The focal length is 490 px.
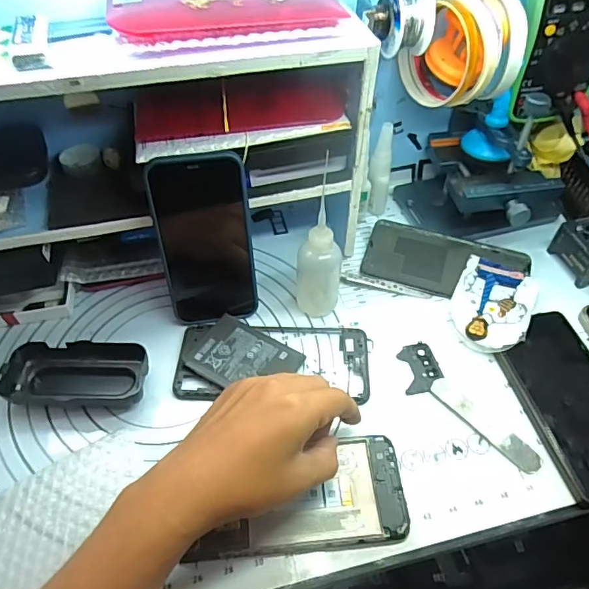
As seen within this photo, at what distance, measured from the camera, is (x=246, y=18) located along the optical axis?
34.2cm

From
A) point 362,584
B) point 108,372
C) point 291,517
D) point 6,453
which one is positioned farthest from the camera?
point 362,584

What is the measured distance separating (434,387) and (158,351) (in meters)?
0.237

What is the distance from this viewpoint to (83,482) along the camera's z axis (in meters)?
0.342

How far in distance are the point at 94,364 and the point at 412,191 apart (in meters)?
0.380

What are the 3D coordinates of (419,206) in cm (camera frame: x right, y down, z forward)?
(13.7, -9.6, 54.0)

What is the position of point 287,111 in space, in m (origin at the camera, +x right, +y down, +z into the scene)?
(-0.005, -0.151, 0.413)

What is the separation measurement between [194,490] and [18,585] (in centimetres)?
13.9

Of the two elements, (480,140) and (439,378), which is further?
(480,140)

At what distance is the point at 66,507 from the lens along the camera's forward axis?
12.97 inches

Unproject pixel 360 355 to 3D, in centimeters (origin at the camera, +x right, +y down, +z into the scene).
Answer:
(5.6, 5.2, 41.5)

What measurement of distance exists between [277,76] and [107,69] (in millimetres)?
144

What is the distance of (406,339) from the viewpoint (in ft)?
1.411

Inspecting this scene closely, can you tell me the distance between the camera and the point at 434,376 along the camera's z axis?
1.328 ft

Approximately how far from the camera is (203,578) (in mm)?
309

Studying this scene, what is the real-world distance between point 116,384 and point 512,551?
2.022ft

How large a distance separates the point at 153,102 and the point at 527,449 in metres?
0.399

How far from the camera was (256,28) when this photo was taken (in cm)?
34.0

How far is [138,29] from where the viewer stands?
1.075 ft

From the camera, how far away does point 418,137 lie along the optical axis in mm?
531

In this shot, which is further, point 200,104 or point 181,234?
point 181,234

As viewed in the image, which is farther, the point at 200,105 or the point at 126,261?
the point at 126,261

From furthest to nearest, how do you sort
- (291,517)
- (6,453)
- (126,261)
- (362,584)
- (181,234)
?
1. (362,584)
2. (181,234)
3. (126,261)
4. (6,453)
5. (291,517)
